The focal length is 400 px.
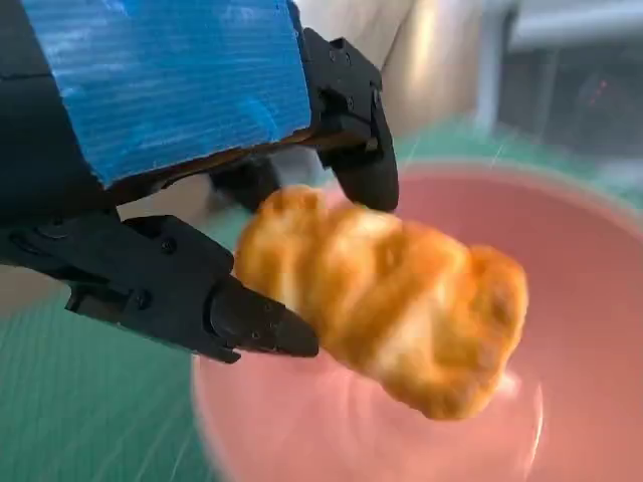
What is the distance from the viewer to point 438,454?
0.19 m

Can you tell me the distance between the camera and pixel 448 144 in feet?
1.37

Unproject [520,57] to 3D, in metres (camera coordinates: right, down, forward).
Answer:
(0.414, -0.384, 0.805)

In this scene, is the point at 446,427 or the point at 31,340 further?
the point at 31,340

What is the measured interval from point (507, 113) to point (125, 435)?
0.95 meters

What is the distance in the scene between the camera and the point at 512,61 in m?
0.82

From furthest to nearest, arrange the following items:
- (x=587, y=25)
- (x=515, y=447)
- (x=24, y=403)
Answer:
(x=587, y=25) → (x=24, y=403) → (x=515, y=447)

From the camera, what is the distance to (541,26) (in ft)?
2.45

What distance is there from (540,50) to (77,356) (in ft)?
3.05

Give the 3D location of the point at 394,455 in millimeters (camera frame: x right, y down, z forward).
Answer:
(37, 106, 196)

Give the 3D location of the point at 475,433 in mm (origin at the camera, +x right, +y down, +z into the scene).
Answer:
(78, 96, 197)

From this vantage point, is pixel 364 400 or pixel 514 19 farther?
pixel 514 19

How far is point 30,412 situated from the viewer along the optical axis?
26.8 cm

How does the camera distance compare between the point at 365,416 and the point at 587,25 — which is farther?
the point at 587,25

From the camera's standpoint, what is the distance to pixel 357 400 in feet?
0.72

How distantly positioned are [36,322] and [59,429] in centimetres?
13.1

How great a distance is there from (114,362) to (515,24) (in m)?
0.88

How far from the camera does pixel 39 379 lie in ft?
0.95

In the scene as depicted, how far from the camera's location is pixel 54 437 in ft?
0.82

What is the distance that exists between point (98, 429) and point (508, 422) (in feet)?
0.79

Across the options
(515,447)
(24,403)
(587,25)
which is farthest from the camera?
(587,25)

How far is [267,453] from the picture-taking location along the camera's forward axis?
0.542 feet

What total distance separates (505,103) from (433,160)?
614 mm
